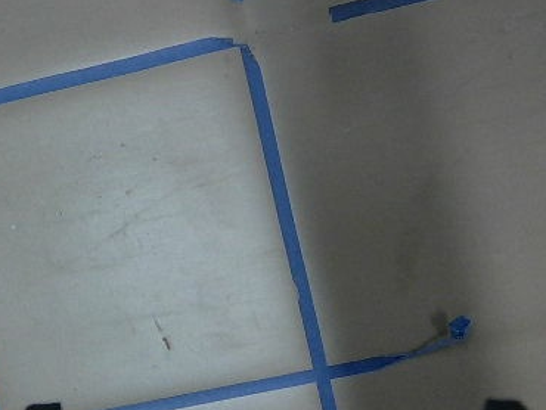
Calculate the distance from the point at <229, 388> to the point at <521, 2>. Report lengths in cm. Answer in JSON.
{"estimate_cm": 32.3}
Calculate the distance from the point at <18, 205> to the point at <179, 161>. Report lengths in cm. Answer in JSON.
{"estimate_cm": 11.6}
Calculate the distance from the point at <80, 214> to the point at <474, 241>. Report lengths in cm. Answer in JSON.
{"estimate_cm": 26.6}
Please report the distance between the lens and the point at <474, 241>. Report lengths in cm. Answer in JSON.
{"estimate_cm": 47.0}
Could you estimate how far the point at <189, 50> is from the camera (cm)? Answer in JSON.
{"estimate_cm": 43.8}
